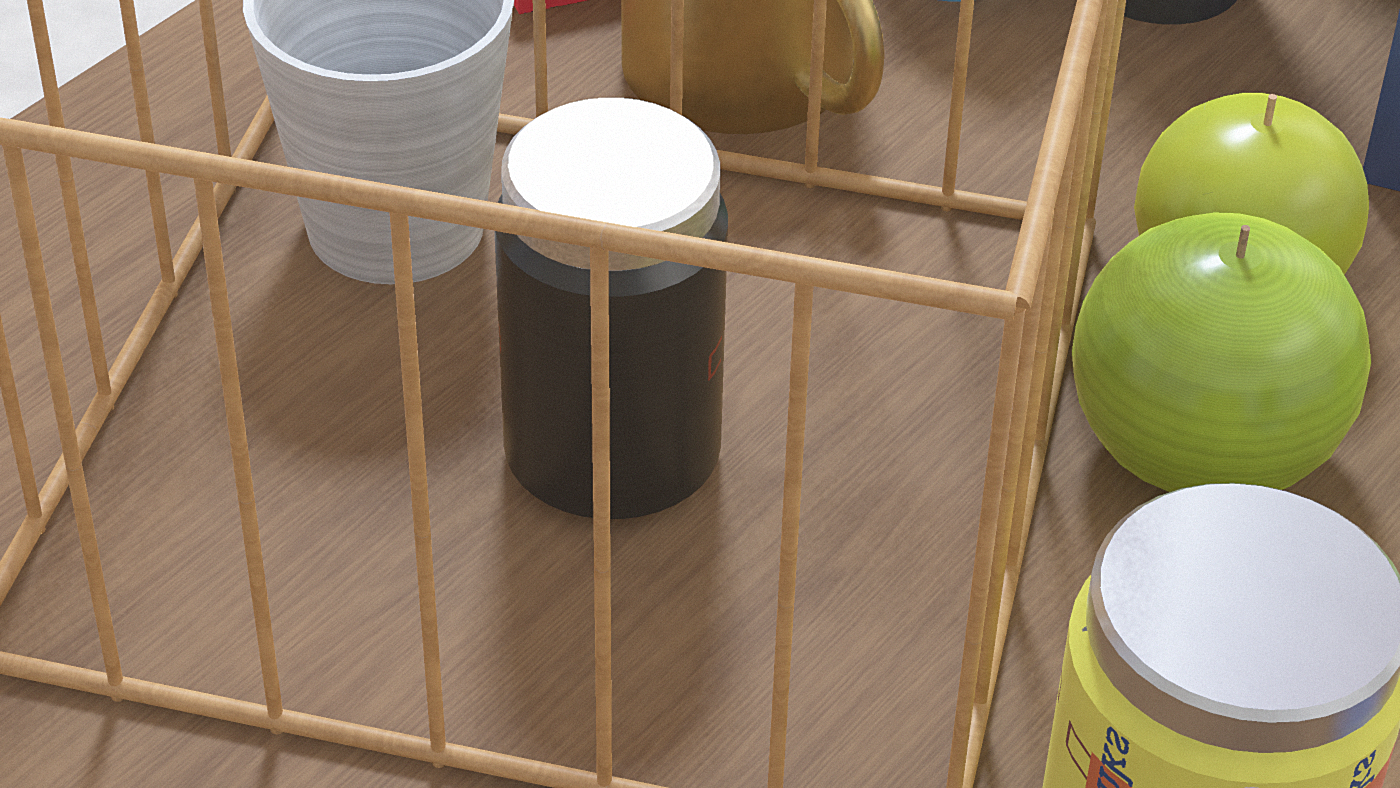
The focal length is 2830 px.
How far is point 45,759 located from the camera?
754 millimetres

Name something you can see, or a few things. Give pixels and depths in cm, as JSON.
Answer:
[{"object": "jar", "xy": [647, 309], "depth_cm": 75.8}]

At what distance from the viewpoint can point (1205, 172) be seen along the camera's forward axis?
33.36 inches

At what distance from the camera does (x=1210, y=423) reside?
30.75 inches

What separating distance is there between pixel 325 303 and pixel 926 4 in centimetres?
25.4

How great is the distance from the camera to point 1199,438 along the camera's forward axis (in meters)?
0.784

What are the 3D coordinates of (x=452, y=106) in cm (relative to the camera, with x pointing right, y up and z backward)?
(-7.3, 8.5, -84.0)

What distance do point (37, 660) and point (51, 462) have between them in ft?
0.272

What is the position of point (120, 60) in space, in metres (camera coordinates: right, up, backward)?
(-0.199, 0.114, -0.971)

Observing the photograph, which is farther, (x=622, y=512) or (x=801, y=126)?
(x=801, y=126)

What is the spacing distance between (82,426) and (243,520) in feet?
0.488

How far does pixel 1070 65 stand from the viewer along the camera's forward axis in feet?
2.143

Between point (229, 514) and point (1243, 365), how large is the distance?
291 mm

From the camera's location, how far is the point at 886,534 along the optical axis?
2.683 ft

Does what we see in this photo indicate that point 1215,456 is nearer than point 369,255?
Yes

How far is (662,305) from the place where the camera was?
75.9cm

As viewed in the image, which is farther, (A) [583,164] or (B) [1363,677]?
(A) [583,164]

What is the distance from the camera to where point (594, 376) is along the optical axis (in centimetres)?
64.0
